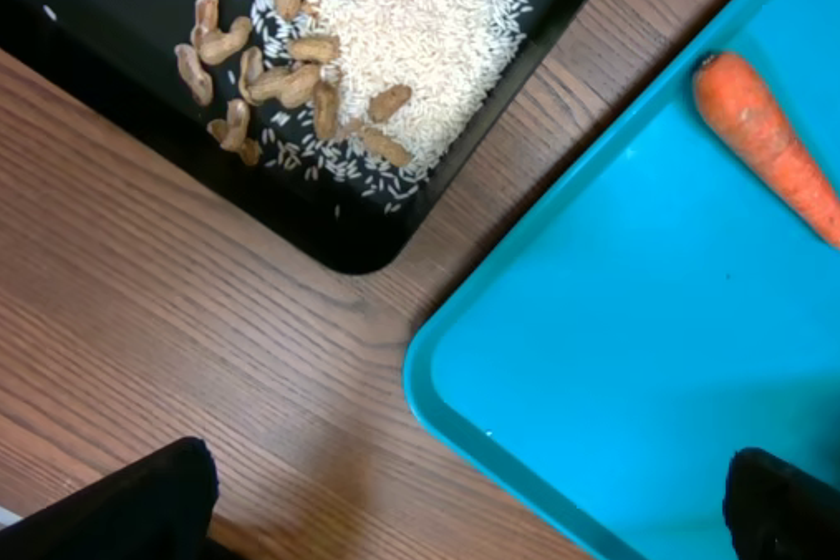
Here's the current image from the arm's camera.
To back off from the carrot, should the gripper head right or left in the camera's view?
left
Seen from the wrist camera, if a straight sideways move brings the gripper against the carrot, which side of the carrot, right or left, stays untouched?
right
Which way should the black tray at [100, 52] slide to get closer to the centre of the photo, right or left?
right
